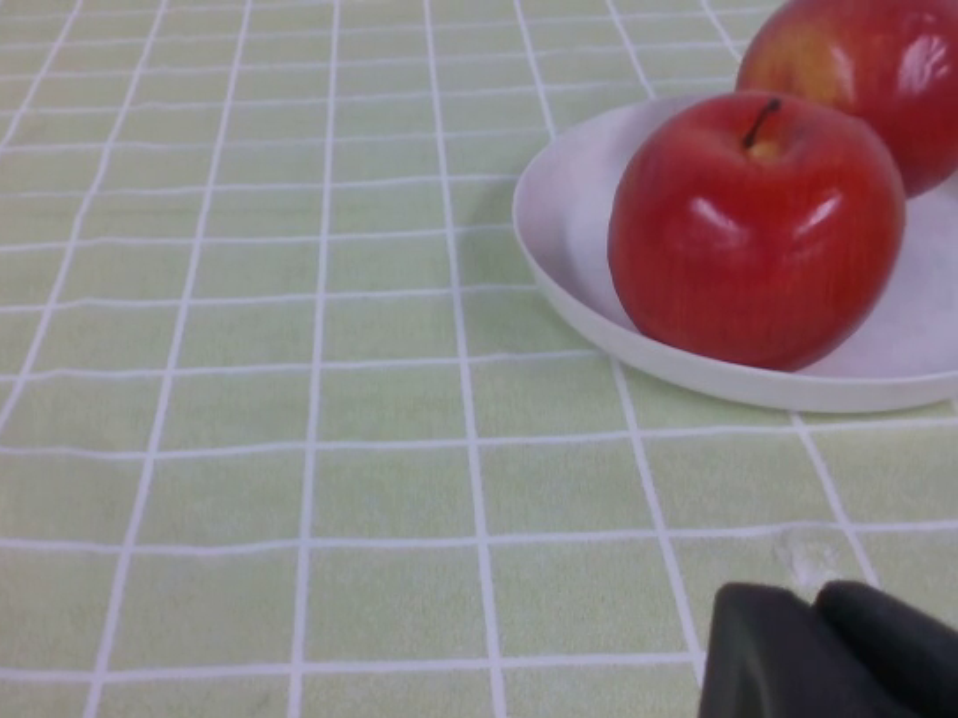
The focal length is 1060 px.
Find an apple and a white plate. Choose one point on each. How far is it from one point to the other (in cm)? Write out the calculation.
Apple: pixel (759, 219), depth ≈ 28.2 cm
White plate: pixel (897, 362), depth ≈ 32.9 cm
Difference in the image plane ≈ 6.7 cm
Depth difference = 32.9 - 28.2 = 4.7 cm
Distance = √(difference in the image plane² + depth difference²) = √(6.7² + 4.7²) = 8.2 cm
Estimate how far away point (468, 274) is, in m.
0.384
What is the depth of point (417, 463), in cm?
31.2
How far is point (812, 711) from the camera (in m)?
0.083
